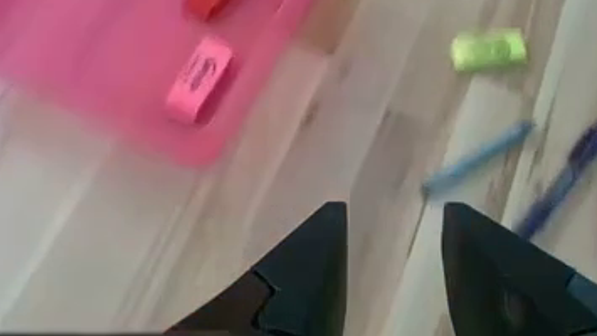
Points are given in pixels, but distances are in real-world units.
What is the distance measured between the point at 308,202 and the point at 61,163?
0.141 m

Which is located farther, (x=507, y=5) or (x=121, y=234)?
(x=507, y=5)

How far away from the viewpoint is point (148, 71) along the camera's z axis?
34.2 centimetres

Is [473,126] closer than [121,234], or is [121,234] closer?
[121,234]

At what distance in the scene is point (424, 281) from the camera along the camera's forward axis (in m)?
0.303

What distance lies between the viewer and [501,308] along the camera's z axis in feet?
0.243

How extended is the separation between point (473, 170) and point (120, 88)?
220 millimetres

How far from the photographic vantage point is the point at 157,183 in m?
0.319

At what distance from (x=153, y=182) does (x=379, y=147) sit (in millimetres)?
133

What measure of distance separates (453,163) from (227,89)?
0.478 ft

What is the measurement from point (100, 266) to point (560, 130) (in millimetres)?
287

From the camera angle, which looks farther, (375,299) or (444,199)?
(444,199)

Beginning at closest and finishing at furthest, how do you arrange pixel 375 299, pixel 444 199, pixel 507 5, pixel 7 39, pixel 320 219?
pixel 320 219 → pixel 375 299 → pixel 444 199 → pixel 7 39 → pixel 507 5

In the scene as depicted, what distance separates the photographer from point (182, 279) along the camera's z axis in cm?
30.1

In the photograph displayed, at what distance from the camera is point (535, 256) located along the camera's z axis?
3.08 inches

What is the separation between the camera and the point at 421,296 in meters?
0.300

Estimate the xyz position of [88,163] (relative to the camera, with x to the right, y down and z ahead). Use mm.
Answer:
(-118, -3, 323)

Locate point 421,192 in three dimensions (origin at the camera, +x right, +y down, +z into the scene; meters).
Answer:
(0.074, 0.014, 0.321)

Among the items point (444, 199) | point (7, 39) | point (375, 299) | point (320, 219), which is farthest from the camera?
point (7, 39)

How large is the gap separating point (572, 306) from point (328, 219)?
44 millimetres

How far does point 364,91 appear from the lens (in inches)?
13.51

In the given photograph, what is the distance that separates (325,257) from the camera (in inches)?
3.14

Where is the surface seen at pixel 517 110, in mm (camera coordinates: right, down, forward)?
(143, -38, 341)
